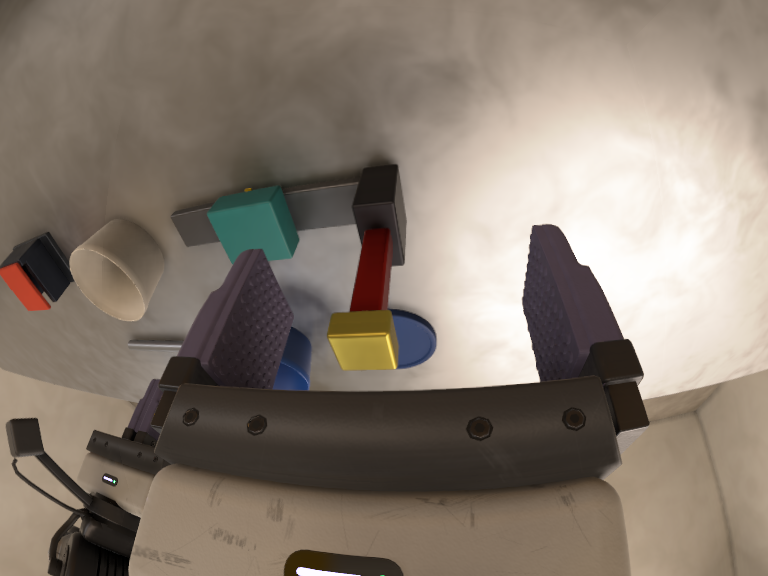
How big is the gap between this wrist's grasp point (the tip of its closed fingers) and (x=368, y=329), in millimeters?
32

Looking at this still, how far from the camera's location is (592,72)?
6.99 inches

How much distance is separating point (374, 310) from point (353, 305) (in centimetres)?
1.6

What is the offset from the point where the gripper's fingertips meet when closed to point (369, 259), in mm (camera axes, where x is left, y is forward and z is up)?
(13, 63, 11)

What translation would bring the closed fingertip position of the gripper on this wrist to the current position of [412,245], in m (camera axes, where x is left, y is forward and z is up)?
(-0.018, 0.161, 0.030)

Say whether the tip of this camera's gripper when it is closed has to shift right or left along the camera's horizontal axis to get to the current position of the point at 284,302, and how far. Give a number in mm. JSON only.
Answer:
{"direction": "left", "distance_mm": 45}

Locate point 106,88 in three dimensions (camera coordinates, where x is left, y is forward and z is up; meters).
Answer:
(0.223, 0.196, 0.161)

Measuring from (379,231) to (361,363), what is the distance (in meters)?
0.09

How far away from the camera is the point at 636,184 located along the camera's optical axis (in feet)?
0.75

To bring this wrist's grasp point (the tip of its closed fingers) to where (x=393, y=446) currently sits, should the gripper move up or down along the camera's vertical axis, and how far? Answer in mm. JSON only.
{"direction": "down", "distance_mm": 32}

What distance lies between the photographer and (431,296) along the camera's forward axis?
1.088 feet

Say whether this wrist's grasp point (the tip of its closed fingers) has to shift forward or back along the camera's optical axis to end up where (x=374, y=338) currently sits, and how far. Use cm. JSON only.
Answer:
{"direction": "forward", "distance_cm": 1.9}

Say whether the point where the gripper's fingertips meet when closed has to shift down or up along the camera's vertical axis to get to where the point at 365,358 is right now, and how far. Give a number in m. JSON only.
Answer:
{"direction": "down", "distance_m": 0.036}

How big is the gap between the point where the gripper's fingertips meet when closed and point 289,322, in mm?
51

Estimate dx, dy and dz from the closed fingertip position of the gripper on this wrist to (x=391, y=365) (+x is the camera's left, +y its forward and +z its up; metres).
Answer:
(0.002, 0.032, -0.040)

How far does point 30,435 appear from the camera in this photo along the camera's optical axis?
0.13 m

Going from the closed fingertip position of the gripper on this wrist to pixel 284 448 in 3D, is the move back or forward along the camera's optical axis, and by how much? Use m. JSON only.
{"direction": "back", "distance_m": 0.070}

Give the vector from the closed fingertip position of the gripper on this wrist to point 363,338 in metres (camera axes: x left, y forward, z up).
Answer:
(0.014, 0.019, -0.026)

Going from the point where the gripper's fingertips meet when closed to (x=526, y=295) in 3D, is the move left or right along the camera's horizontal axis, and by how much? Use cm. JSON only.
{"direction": "right", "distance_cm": 4.7}

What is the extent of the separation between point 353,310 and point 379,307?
0.041 ft
